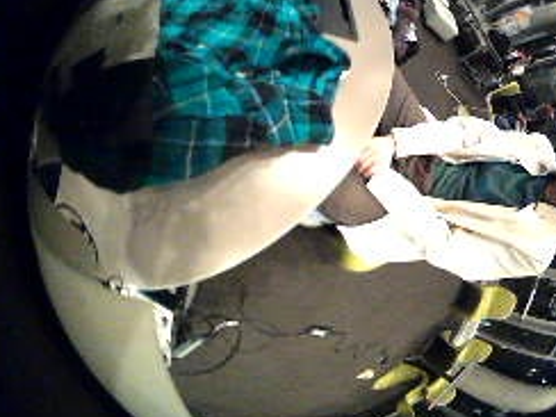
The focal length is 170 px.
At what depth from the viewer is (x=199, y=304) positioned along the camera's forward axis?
98.8 cm

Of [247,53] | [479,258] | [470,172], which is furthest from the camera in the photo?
[470,172]

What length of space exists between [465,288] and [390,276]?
1.610 metres

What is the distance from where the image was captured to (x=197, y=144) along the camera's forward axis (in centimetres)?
16.8

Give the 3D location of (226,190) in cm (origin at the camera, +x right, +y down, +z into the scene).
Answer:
(-5.9, -1.9, 19.8)

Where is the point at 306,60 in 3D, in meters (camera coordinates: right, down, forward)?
(0.021, -0.171, 0.154)

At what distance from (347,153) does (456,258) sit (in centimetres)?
41.0

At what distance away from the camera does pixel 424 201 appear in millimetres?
344

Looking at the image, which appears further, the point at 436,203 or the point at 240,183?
the point at 436,203

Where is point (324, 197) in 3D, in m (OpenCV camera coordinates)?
(0.058, -0.014, 0.211)

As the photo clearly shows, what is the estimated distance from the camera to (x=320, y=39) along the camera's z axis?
0.134 m

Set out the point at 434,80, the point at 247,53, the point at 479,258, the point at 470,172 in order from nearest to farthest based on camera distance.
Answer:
the point at 247,53
the point at 479,258
the point at 470,172
the point at 434,80

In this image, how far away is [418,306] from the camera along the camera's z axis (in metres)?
1.213

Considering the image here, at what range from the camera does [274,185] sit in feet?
0.668

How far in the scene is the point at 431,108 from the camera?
3.206ft

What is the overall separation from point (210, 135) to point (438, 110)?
199.3 cm

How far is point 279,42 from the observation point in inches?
5.77

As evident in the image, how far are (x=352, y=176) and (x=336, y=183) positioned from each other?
0.235 metres

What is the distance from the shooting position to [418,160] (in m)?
0.407

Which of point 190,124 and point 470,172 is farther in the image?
point 470,172

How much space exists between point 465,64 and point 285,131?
332.4 centimetres

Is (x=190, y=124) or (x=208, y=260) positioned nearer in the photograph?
(x=190, y=124)

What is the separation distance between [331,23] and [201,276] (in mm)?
418
